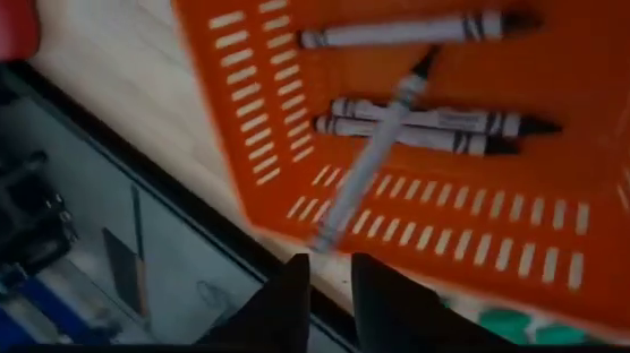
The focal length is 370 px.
Q1. Should the operator aim the camera further left or right to push the crayon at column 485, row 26 out of the frame sooner?
A1. left

Q2. To centre the orange basket at column 528, row 227 in the next shot, should the wrist yaw right or left?
A2. right

